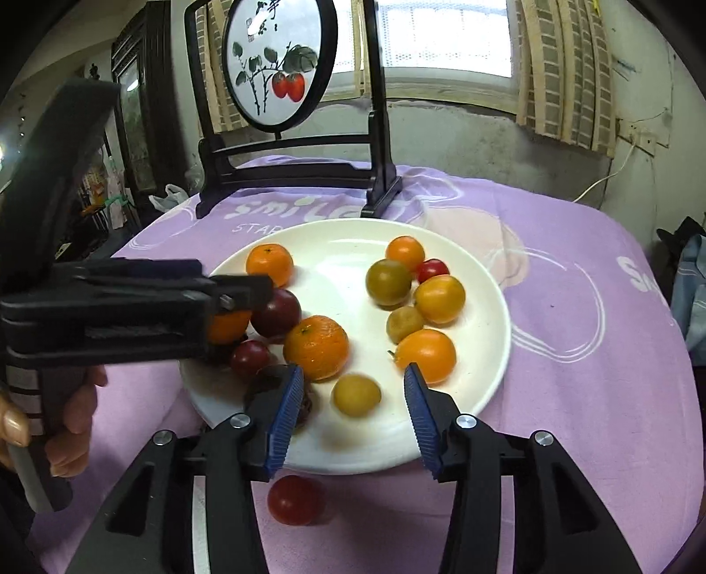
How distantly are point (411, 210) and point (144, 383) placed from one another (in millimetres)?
382

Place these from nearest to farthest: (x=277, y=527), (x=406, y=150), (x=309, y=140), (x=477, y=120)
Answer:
(x=277, y=527) → (x=309, y=140) → (x=477, y=120) → (x=406, y=150)

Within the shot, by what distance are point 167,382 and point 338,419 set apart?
15.8 centimetres

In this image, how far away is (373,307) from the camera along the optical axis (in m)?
0.230

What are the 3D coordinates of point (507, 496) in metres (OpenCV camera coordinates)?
(0.092, 0.117, 0.112)

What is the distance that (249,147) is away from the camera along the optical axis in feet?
1.292

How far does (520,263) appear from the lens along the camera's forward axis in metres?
0.249

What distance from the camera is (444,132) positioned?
776mm

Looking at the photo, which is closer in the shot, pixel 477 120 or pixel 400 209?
pixel 400 209

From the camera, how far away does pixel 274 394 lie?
0.310ft

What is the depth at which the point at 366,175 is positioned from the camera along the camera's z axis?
364mm

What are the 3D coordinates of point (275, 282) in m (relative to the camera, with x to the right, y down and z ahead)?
(-0.072, -0.017, 0.240)

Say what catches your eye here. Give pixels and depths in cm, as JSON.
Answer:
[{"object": "red tomato", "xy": [294, 499], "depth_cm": 11.2}, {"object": "plate", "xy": [344, 247], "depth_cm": 28.6}, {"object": "yellow-green cherry tomato", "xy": [356, 394], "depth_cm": 15.0}]

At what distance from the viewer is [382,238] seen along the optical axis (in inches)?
11.06

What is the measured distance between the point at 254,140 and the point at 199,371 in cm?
124.8

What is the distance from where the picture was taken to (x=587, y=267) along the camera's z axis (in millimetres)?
230

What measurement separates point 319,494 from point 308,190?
44.0 cm
